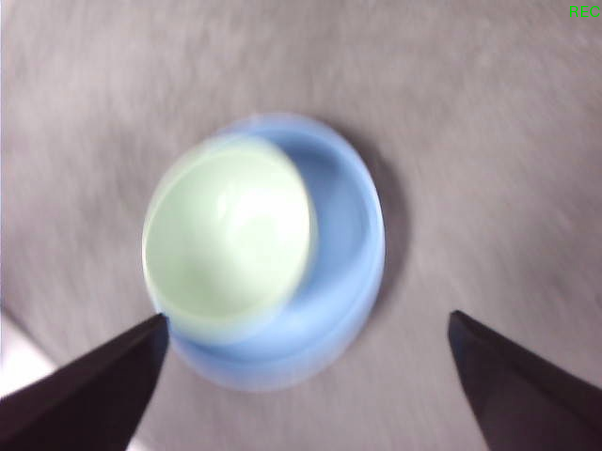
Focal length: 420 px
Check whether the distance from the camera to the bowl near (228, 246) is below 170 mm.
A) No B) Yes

A

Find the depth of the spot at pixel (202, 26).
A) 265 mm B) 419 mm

B

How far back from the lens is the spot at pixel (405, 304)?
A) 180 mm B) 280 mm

B

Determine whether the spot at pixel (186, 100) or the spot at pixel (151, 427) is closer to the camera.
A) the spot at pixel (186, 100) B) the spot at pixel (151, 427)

B

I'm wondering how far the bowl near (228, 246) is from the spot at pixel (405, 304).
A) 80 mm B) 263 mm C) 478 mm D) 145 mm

D

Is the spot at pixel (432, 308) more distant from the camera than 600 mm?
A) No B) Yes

A

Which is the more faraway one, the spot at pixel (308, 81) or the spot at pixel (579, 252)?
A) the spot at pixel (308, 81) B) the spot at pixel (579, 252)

A

